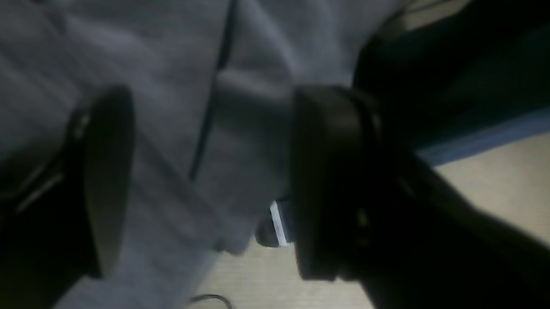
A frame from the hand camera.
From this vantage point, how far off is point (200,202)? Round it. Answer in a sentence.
Relative to the camera, point (200,202) sits at a depth of 8 in.
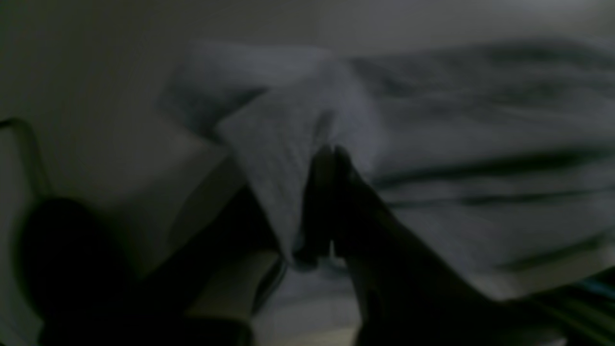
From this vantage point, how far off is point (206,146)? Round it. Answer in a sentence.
Relative to the camera, point (206,146) sits at a depth of 8 in.
